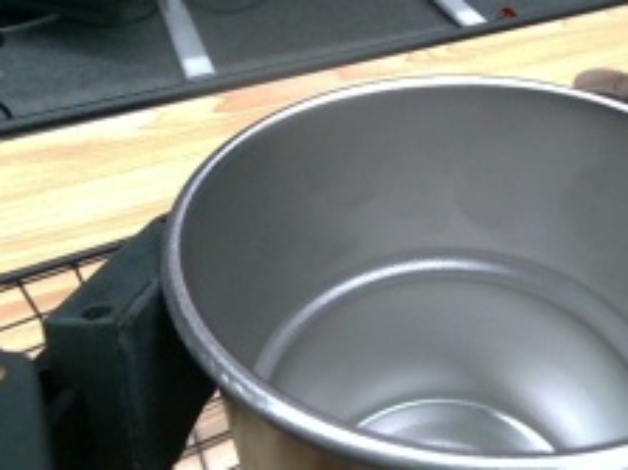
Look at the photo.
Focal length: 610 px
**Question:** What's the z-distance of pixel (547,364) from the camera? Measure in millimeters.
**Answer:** 119 mm

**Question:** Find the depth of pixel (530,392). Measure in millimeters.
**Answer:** 122 mm

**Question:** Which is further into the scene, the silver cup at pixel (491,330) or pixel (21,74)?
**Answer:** Pixel (21,74)

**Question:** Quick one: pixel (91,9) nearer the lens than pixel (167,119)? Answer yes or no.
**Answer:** No

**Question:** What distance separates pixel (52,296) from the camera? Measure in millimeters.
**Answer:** 259 mm

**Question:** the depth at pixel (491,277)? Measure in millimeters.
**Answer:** 120 mm

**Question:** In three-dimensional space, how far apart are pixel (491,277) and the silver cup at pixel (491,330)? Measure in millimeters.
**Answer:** 13 mm

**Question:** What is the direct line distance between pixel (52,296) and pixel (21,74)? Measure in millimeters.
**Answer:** 1448 mm

